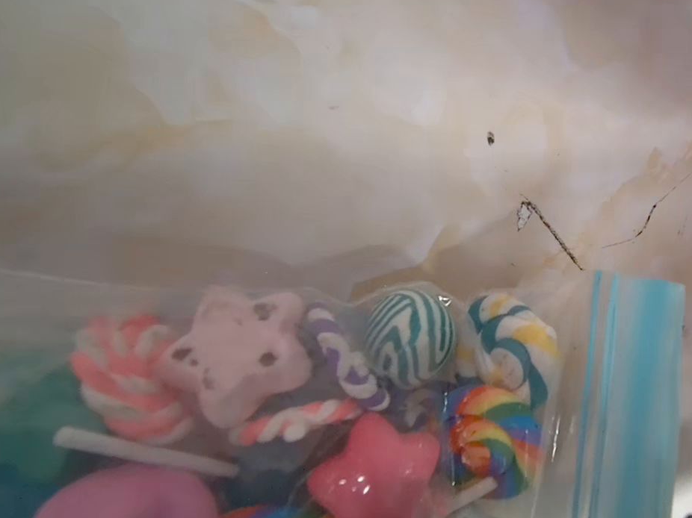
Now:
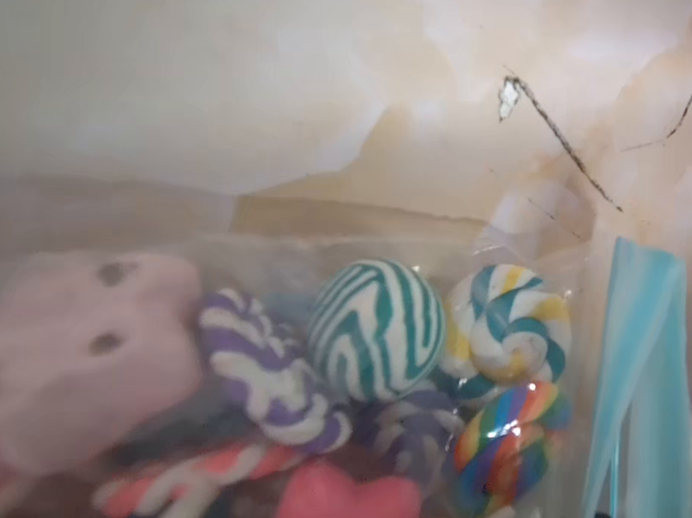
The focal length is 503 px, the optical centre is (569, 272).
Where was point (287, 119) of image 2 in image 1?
[384, 234]
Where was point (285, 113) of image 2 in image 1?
[383, 231]
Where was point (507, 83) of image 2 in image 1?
[522, 205]
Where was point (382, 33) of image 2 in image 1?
[444, 178]
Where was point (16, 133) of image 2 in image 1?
[235, 249]
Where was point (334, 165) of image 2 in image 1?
[411, 263]
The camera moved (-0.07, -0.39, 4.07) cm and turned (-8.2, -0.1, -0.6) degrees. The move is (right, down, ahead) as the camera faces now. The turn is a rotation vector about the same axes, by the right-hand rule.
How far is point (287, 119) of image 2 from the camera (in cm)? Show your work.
Same point in image 1: (384, 234)
Lens distortion: small, but non-square pixels can throw off triangulation
Depth by eye ≈ 7.5 cm
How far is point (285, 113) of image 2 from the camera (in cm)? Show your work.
Same point in image 1: (383, 231)
Lens distortion: small, but non-square pixels can throw off triangulation
Depth by eye ≈ 7.5 cm
